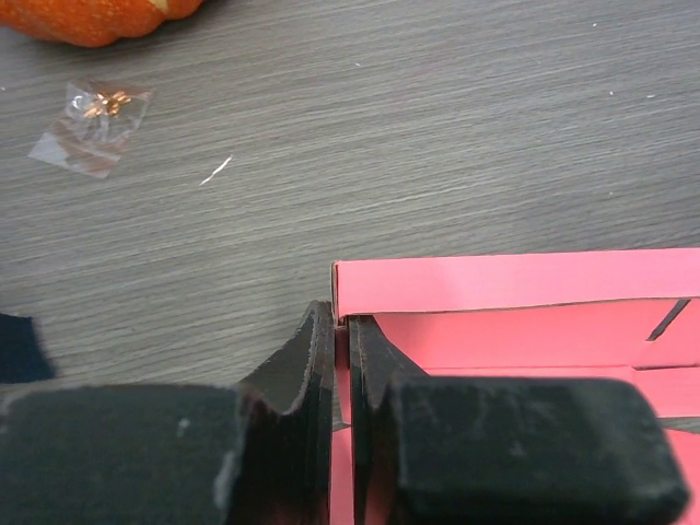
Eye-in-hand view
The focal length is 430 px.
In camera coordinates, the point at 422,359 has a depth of 17.9 centimeters.
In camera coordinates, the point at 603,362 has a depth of 18.9 centimeters.
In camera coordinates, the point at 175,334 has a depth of 21.0 centimeters.
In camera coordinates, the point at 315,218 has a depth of 23.0 centimeters.
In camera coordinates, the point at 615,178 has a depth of 22.7 centimeters.
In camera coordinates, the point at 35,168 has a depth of 25.7 centimeters.
